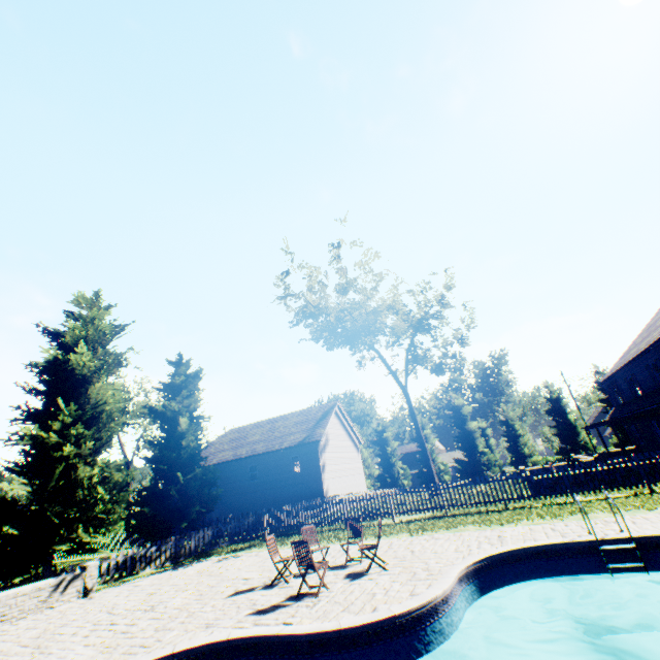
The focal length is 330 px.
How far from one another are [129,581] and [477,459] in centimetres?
3861

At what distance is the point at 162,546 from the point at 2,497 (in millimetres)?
6705

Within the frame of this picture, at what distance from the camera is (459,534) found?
432 inches

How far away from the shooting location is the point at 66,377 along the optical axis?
15.8 meters

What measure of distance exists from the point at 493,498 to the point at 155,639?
1400cm

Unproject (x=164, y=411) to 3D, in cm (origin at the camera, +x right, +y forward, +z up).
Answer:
(-1063, 2120, -527)

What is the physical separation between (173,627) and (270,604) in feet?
6.64

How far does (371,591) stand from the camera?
707 cm

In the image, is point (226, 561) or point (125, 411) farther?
point (125, 411)

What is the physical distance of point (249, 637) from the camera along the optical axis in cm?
583

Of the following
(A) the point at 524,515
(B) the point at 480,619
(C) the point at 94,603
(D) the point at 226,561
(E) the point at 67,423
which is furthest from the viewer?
(E) the point at 67,423

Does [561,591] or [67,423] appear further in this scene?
[67,423]

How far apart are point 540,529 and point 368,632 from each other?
7.09 m

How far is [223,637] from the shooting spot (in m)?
5.90

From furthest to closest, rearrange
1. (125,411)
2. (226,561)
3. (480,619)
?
1. (125,411)
2. (226,561)
3. (480,619)

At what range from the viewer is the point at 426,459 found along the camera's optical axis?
2602 cm

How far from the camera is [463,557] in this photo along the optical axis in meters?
8.37

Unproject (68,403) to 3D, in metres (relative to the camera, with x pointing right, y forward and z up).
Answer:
(-12.46, 15.73, -3.51)

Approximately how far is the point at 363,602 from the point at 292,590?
2.45 m

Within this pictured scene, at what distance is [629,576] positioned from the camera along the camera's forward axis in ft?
24.5

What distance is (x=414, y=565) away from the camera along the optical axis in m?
8.40

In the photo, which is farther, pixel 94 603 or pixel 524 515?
pixel 524 515

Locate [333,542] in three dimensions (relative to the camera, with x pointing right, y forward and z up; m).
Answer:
(0.15, 13.70, -8.84)
